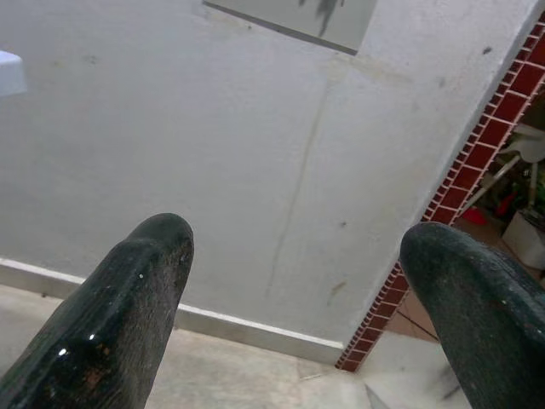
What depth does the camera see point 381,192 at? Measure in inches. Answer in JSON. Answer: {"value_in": 30.6}
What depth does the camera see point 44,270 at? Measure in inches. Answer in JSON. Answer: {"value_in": 36.8}
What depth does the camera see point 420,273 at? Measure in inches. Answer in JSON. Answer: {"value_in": 3.7}
